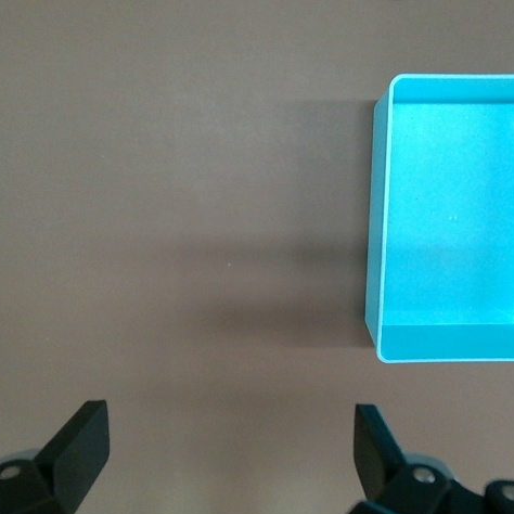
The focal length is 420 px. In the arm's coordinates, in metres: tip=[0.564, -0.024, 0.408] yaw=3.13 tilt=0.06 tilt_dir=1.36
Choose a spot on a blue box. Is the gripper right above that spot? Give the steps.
Blue box: at (380, 217)
Where the gripper would land: (255, 253)
Offset right in the image: about 0.149 m
Offset up in the image: about 0.052 m
Image right, in the arm's axes = (cos(yaw), sin(yaw)) = (cos(3.13), sin(3.13)) = (-1.000, 0.012)
Image up, in the arm's axes = (-sin(yaw), cos(yaw)) = (-0.012, -1.000)
Move = offset right * image right + offset up * image up = 0.149 * (-1.000, 0.012) + 0.052 * (-0.012, -1.000) = (-0.150, -0.050) m
Goal = tip + move = (0.564, -0.024) + (-0.150, -0.050) = (0.414, -0.074) m
Distance to move = sqrt((-0.150)^2 + (-0.050)^2) = 0.158 m
Lined up (within 0.02 m)? 0.158 >= 0.02, so no
